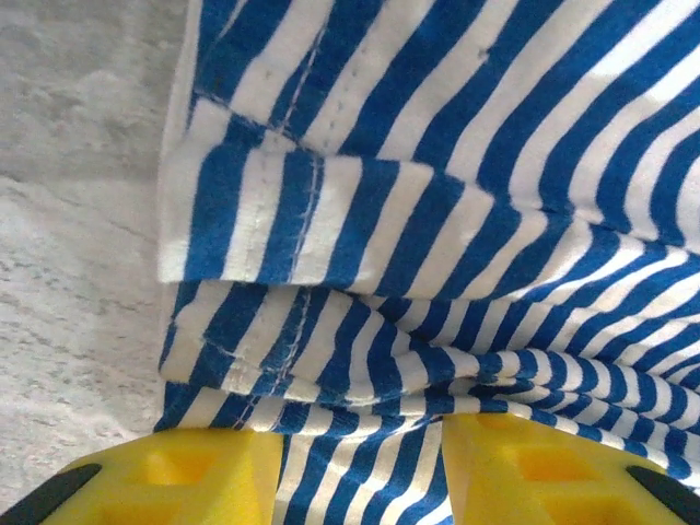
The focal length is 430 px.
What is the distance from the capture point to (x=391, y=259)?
0.229 ft

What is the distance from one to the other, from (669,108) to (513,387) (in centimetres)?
5.6

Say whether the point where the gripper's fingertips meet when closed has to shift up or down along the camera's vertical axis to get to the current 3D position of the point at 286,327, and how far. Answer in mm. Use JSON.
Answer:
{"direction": "up", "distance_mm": 25}

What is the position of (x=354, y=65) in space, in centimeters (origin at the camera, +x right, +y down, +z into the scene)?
(0.0, -2.8, 6.0)

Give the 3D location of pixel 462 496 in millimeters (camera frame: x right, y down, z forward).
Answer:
(19, 42, 77)

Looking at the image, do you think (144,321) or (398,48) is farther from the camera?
(144,321)

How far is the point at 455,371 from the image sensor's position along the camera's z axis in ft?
0.251

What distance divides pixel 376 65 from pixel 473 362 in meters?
0.053

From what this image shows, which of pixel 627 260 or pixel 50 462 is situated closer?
pixel 627 260

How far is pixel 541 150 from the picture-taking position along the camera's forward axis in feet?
0.229

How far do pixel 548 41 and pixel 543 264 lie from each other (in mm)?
36

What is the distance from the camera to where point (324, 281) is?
69 mm

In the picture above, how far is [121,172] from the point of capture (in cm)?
6.6

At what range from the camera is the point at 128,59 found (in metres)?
0.058

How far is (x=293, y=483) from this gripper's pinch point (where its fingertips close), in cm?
2.1

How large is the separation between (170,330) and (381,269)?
36 millimetres

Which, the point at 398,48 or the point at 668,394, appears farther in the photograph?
the point at 668,394

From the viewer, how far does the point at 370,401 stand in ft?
0.241

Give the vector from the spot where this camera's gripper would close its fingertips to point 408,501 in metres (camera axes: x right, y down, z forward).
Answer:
(0.011, 0.020, 0.006)

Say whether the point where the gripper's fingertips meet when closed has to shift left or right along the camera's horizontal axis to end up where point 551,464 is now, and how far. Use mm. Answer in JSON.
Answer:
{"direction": "right", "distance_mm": 31}

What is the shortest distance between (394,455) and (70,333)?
71mm

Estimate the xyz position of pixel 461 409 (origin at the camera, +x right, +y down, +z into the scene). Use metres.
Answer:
(0.020, 0.028, 0.081)

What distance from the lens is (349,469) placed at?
0.093m

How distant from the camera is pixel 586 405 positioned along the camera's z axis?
92 millimetres

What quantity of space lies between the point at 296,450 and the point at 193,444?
2.6 cm
